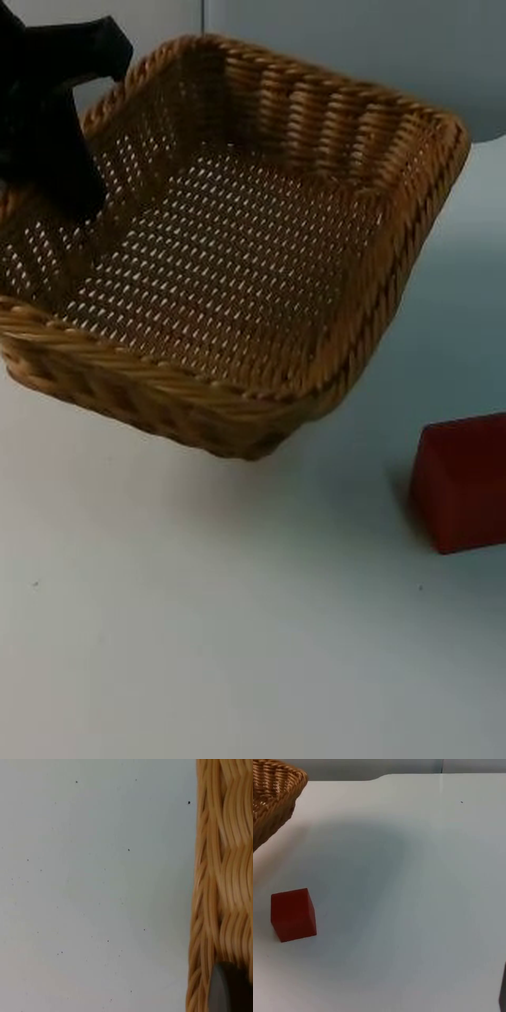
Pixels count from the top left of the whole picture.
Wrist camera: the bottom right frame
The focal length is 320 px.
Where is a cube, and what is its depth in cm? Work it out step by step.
Pixel: (294, 914)
Edges: (287, 891), (297, 939)
Size in the image = sqrt((297 - 287)**2 + (939 - 891)**2) = 49 px
Real size ~ 6.7 cm
Depth = focal length * real size / size in the image = 320 * 6.7 / 49 = 43.8 cm
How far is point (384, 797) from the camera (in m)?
0.681
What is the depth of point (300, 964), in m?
0.425
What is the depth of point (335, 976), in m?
0.412
